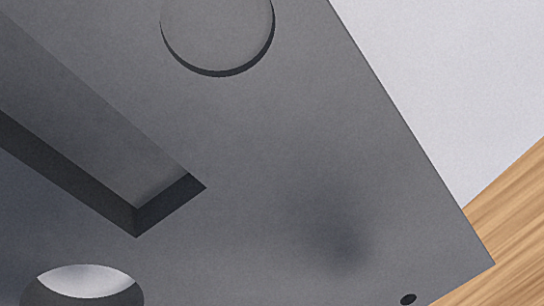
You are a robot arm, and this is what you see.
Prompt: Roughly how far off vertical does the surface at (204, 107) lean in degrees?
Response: 90 degrees.

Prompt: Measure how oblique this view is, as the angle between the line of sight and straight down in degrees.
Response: 36 degrees.

